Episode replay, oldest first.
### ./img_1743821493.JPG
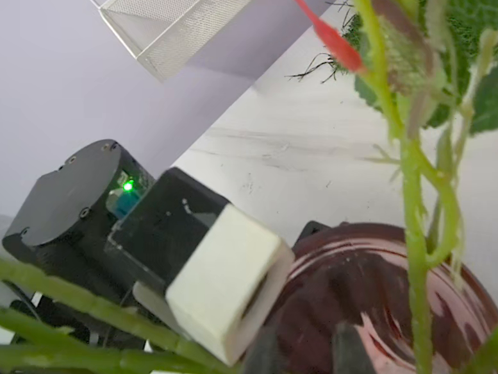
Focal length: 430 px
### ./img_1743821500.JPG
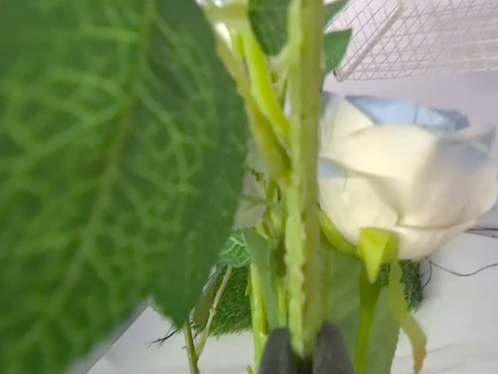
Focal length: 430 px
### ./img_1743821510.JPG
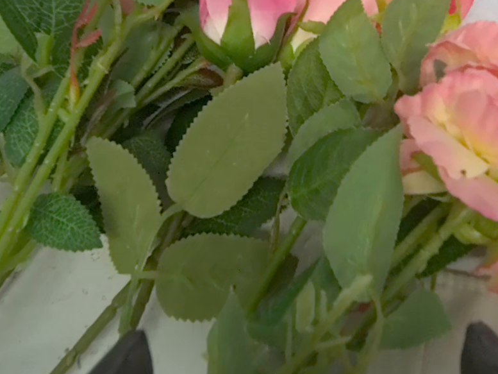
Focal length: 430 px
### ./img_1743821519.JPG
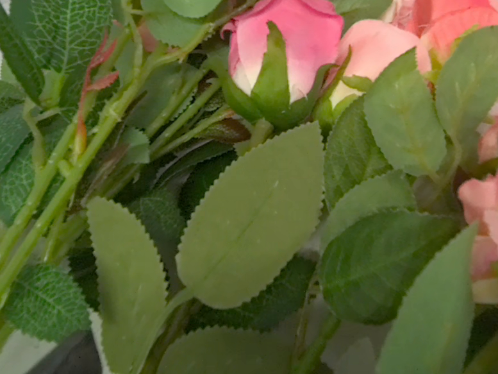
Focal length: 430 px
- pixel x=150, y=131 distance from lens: 19.5 cm
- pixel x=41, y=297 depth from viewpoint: 15.6 cm
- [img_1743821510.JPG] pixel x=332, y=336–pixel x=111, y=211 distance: 11.1 cm
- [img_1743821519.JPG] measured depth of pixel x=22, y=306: 15.4 cm
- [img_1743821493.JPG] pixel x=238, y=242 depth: 13.2 cm
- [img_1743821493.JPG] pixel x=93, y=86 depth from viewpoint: 68.1 cm
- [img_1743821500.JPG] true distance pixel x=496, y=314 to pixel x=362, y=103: 45.8 cm
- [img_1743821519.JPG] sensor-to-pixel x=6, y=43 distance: 15.5 cm
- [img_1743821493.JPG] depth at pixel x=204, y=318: 12.6 cm
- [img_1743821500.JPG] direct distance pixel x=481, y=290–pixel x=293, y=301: 52.3 cm
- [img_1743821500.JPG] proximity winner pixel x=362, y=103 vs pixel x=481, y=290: pixel x=362, y=103
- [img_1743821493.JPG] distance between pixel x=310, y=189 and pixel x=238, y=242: 37.9 cm
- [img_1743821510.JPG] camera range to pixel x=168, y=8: 22.4 cm
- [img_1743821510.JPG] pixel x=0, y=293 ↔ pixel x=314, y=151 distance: 14.7 cm
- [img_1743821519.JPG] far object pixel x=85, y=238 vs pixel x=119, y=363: pixel x=85, y=238
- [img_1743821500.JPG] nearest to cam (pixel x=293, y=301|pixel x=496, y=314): pixel x=293, y=301
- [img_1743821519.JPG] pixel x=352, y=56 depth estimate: 18.3 cm
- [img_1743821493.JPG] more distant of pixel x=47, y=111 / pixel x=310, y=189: pixel x=47, y=111
